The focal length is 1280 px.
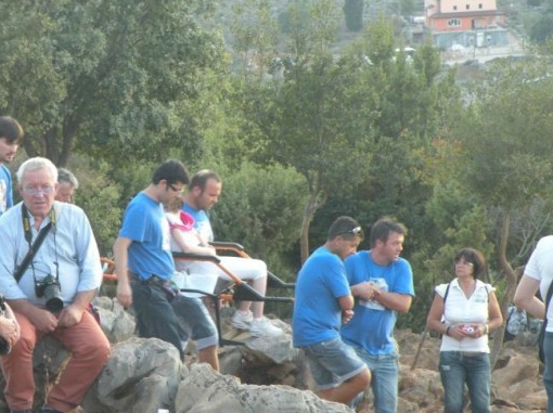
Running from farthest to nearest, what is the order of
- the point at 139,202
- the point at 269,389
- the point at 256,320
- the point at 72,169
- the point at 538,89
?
the point at 72,169, the point at 538,89, the point at 256,320, the point at 139,202, the point at 269,389

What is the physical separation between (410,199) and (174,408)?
3060cm

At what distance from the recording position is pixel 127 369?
8.16 m

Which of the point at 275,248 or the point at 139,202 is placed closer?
the point at 139,202

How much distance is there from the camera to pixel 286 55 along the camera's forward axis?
30242mm

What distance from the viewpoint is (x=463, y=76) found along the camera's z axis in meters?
79.6

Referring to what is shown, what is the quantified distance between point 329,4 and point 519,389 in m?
13.0

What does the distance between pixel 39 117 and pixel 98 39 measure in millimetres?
4431

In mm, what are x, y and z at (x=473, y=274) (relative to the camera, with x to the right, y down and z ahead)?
(1616, 562, 10592)

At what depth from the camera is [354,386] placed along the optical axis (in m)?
9.52

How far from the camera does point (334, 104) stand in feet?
99.8

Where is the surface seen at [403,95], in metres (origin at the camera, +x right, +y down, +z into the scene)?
(4.14, -3.60, 41.98)

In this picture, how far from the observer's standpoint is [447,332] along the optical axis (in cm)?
1035

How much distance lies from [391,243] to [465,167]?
1461cm

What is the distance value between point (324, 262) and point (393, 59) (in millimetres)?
35883

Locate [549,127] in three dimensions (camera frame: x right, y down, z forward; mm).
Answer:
(4972, -1443, 23634)

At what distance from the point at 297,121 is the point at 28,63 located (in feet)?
25.5

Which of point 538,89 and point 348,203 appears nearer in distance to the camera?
point 538,89

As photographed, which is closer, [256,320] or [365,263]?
[365,263]

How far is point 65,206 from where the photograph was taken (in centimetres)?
788

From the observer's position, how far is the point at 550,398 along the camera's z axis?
6784 millimetres

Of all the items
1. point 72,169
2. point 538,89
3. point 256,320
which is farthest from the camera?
point 72,169

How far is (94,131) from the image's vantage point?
31.9 metres
